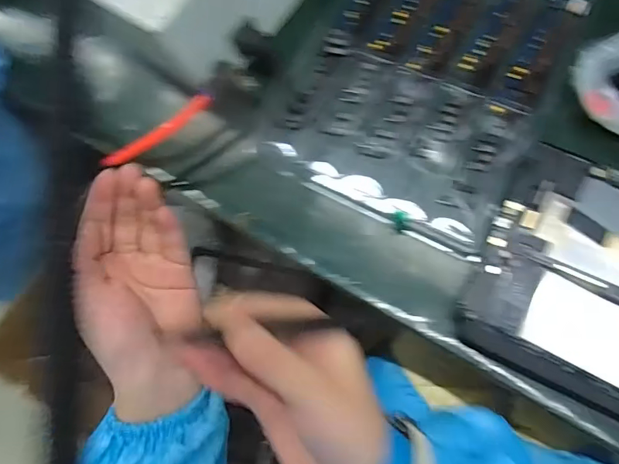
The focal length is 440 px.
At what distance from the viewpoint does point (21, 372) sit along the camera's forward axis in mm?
640

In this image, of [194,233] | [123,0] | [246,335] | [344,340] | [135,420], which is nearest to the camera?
[246,335]

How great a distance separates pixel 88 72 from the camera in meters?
0.568

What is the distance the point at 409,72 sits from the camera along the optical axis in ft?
1.243

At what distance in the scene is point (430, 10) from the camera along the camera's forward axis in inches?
15.47

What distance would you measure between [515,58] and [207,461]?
38.5 centimetres

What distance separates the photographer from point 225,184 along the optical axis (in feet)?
1.341

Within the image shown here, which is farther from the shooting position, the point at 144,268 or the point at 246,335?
the point at 144,268

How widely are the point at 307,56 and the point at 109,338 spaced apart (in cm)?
28.9

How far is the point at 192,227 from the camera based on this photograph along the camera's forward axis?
2.392 ft

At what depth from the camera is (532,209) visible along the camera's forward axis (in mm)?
314

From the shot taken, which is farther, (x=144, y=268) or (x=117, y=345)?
(x=144, y=268)

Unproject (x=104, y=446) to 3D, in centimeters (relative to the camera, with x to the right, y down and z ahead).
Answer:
(-11.4, 12.1, 27.8)

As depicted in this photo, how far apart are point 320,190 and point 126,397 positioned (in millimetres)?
200

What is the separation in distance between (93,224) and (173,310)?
71mm

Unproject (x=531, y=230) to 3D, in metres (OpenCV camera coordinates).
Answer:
(0.164, -0.002, 0.311)

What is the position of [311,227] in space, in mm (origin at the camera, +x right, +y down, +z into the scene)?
(3, -5, 379)

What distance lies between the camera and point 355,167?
1.234 feet

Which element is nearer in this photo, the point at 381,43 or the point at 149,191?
the point at 149,191

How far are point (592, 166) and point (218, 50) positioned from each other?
0.323m

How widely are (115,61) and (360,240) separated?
0.422 meters

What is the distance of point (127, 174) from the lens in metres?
0.280

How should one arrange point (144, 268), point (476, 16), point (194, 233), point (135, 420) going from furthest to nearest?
point (194, 233) → point (476, 16) → point (144, 268) → point (135, 420)
